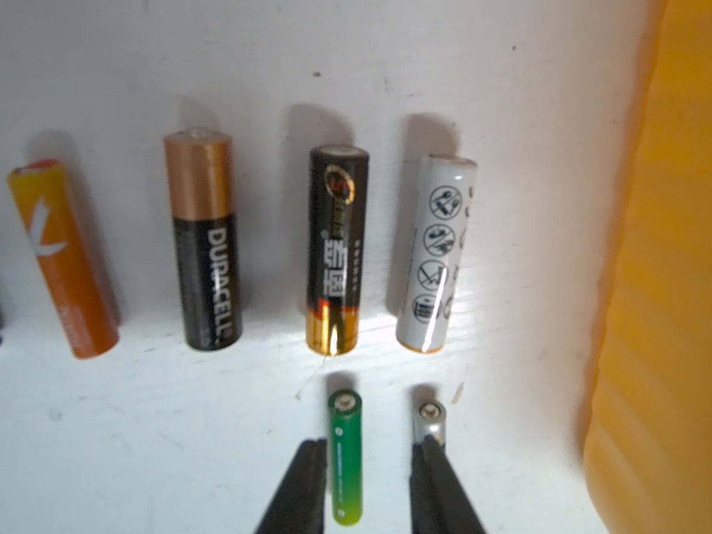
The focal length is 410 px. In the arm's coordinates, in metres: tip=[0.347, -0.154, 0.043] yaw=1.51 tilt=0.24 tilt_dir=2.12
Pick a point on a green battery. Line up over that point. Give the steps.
Green battery: pixel (343, 402)
Spot straight below the gripper: (353, 368)
Gap right in the picture ≈ -0.005 m
Gap up in the picture ≈ -0.007 m
Picture right, in the arm's axes = (cos(yaw), sin(yaw)) = (cos(1.51), sin(1.51)) = (0.061, 0.998)
Picture up, in the arm's axes = (-sin(yaw), cos(yaw)) = (-0.998, 0.061)
Move = gap right × picture right + gap up × picture up = -0.005 × (0.061, 0.998) + (-0.007) × (-0.998, 0.061) = (0.007, -0.005) m
Goal = tip + move = (0.347, -0.154) + (0.007, -0.005) = (0.354, -0.159) m
Distance to move = √(0.007² + (-0.005)²) = 0.009 m
Already lined up (within 0.02 m)? 0.009 < 0.02, so yes
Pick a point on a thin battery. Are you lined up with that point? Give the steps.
Thin battery: pixel (204, 247)
Spot straight below the gripper: (353, 368)
Gap right in the picture ≈ -0.035 m
Gap up in the picture ≈ 0.044 m
Picture right, in the arm's axes = (cos(yaw), sin(yaw)) = (cos(1.51), sin(1.51)) = (0.061, 0.998)
Picture up, in the arm's axes = (-sin(yaw), cos(yaw)) = (-0.998, 0.061)
Move = gap right × picture right + gap up × picture up = -0.035 × (0.061, 0.998) + 0.044 × (-0.998, 0.061) = (-0.046, -0.032) m
Goal = tip + move = (0.347, -0.154) + (-0.046, -0.032) = (0.301, -0.186) m
Distance to move = √((-0.046)² + (-0.032)²) = 0.056 m
Lined up (within 0.02 m)? 0.056 ≥ 0.02, so no
